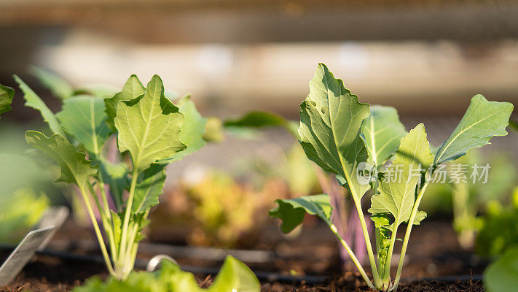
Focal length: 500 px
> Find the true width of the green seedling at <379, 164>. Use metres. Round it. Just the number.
0.16
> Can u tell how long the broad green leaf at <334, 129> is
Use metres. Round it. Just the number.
0.08
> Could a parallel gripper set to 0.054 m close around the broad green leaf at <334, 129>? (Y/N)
Y
